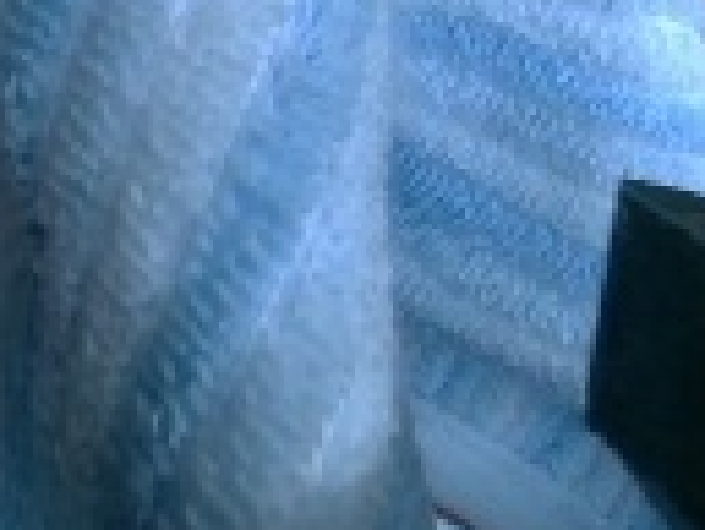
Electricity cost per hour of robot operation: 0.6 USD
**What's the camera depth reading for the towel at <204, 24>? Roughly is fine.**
3 inches

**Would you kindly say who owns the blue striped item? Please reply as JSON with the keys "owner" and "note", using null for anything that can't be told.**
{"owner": null, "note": "The photo does not show who owns it."}

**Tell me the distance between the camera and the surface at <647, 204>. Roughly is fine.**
4 inches

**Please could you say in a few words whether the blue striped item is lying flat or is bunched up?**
Bunched up in folds

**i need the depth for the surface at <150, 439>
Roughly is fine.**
3 inches

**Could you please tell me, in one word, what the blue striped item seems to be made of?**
Fabric

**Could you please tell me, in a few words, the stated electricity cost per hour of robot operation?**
0.6 USD per hour

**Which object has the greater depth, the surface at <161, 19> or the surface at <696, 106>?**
the surface at <696, 106>

